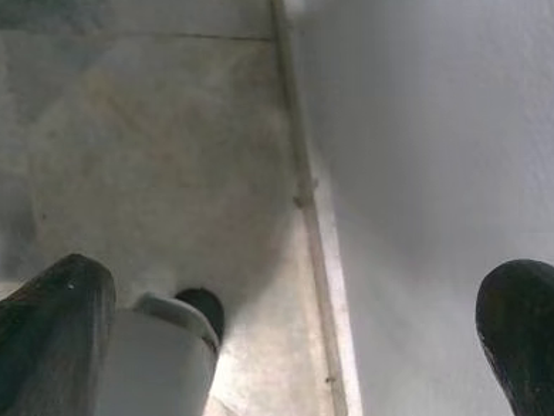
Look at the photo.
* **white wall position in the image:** (502, 101)
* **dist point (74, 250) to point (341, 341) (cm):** 30.6
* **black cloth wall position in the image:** Not in the image.
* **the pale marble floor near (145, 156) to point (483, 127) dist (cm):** 45.4
